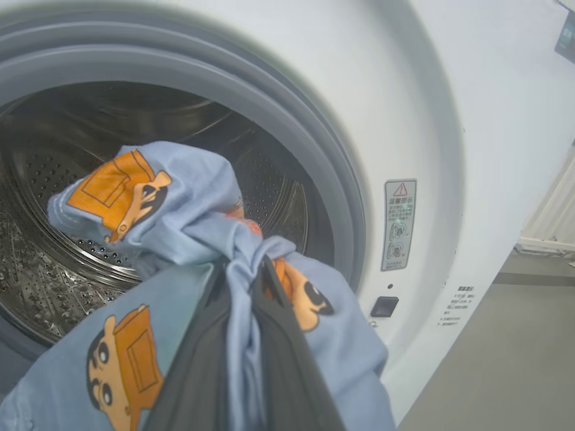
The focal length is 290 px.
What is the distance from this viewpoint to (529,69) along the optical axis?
0.614 feet

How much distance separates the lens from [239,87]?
137mm

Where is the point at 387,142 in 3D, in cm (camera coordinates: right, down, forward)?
(6.1, -4.5, 18.9)

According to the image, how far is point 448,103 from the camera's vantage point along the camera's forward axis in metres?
0.18

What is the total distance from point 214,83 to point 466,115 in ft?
0.48

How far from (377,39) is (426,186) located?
106mm

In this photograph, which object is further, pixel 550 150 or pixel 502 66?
pixel 550 150

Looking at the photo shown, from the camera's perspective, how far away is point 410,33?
15.8 cm

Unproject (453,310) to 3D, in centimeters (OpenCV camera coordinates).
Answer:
(14.2, 8.3, 27.6)

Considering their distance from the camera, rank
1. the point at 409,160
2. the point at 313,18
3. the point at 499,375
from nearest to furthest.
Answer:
the point at 313,18
the point at 409,160
the point at 499,375

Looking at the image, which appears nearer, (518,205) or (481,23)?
(481,23)

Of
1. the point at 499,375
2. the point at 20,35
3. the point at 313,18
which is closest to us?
the point at 20,35

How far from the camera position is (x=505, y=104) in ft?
0.63

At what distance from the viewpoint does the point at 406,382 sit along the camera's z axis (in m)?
0.30

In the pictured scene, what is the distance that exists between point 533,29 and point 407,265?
0.17 m

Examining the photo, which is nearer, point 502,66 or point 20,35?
point 20,35

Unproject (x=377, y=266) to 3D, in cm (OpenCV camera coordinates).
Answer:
(6.8, 3.9, 23.8)

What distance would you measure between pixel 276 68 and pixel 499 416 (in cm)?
100.7

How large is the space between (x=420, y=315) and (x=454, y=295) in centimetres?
3.2

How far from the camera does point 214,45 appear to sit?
129 mm

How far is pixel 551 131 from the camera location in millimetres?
220

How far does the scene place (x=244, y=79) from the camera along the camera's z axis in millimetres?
140

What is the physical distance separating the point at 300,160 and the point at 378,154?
52 mm
